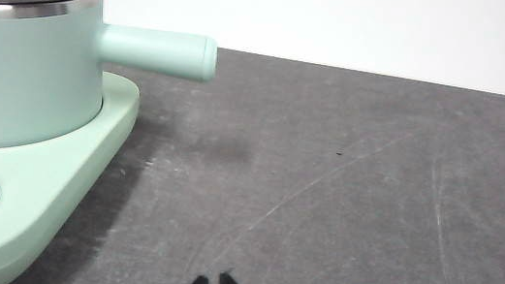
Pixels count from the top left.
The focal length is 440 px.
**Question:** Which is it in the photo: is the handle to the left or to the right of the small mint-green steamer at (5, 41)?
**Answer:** Right

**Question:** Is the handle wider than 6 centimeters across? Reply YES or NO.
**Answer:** NO

